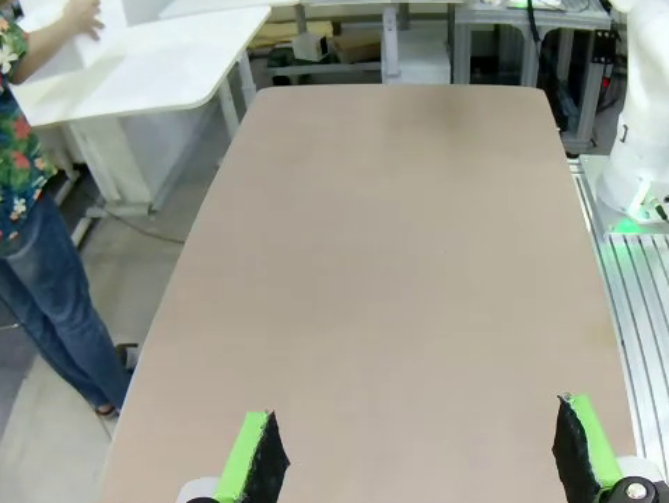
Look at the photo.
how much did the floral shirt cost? Can't tell the shirt's price from a photo.
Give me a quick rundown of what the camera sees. A bare tan tabletop fills most of the view, with green-and-black gripper fingers at the bottom left and right. On the left, someone in a floral shirt and jeans stands by a white table. A white machine base on a metal rail is at the right, with more tables and equipment at the back.
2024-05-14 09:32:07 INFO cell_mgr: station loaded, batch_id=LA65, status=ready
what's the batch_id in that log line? LA65
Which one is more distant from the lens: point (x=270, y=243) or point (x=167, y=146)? I think point (x=167, y=146).
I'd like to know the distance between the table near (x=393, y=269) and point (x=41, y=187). About 77.7 cm apart.
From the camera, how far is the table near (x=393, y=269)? Its depth is about 67.3 cm.
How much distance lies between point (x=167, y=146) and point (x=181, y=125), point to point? 18.1 cm or so.
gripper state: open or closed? Open
